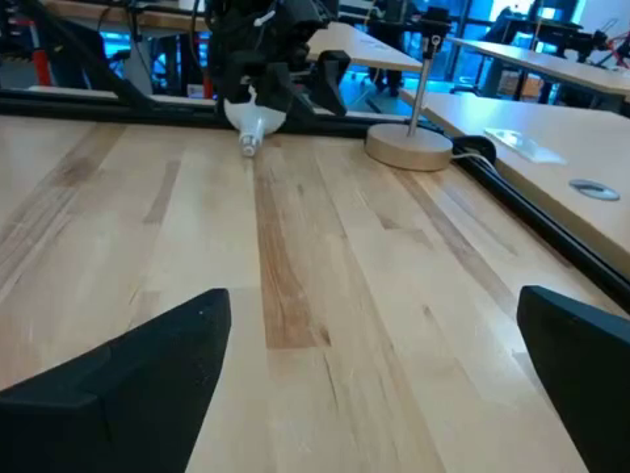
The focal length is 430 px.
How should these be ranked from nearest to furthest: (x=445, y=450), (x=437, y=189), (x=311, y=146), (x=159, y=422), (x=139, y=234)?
(x=159, y=422), (x=445, y=450), (x=139, y=234), (x=437, y=189), (x=311, y=146)

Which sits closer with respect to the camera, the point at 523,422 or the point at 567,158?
the point at 523,422

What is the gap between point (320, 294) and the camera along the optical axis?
0.367 metres

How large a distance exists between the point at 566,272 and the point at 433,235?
146mm

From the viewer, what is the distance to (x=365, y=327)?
0.335m

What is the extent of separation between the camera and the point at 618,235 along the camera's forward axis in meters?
0.508

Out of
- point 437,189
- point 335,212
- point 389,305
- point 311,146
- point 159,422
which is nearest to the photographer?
point 159,422

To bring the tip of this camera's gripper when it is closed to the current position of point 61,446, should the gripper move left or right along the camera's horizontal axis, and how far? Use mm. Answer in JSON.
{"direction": "left", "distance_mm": 50}

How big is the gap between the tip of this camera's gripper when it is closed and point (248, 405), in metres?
0.190

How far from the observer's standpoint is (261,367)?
0.963 feet

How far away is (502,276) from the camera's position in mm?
417

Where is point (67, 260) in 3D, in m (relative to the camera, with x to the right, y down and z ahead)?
(-0.210, 0.021, 0.377)

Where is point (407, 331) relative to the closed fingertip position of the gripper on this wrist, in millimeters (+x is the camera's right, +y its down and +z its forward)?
(55, 58, 227)

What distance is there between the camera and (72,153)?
57.7 cm

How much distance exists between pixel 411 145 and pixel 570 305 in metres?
0.611

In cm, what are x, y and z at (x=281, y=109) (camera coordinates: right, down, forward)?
(-4.0, -15.7, 53.2)

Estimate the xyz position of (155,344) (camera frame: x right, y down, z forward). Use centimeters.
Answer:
(-2.7, 1.9, 7.5)

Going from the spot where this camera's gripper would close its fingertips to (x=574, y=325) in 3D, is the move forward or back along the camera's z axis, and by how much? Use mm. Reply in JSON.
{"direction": "back", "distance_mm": 27}

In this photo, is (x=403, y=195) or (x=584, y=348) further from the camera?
(x=403, y=195)

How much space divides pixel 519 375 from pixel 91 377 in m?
0.314

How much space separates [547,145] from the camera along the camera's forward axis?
33.38 inches

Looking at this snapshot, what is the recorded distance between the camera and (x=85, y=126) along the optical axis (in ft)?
2.196

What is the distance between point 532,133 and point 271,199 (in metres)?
0.705

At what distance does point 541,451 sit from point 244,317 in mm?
223

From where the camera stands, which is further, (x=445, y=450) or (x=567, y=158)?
(x=567, y=158)

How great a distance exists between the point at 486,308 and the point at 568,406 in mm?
306

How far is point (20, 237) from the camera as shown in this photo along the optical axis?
402 mm
